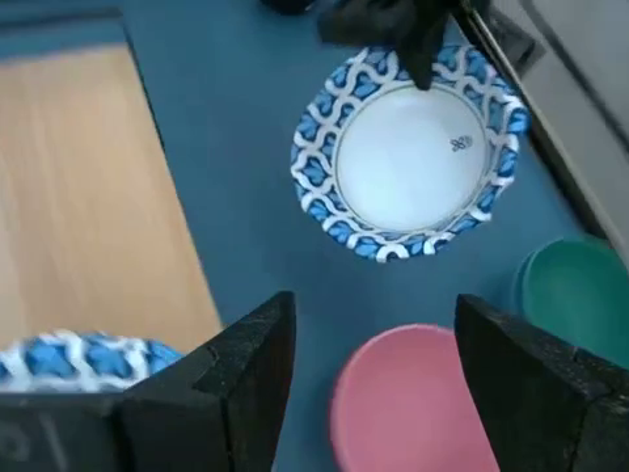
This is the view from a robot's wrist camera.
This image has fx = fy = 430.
The pink-red bowl at <409, 401> lies at roughly 15 inches from the camera.
The spot at <334, 117> lies at roughly 14 inches from the camera.
The spot at <337, 168> lies at roughly 13 inches from the camera.
The spot at <101, 375> lies at roughly 8 inches from the camera.
The spot at <417, 45> lies at roughly 12 inches from the camera.
The spot at <63, 361> lies at roughly 8 inches from the camera.
The distance separating the pink-red bowl at <409, 401> and the spot at <101, 375> is roughly 10 inches.
Relative to the camera, the spot at <203, 240> sits at a depth of 18 inches.
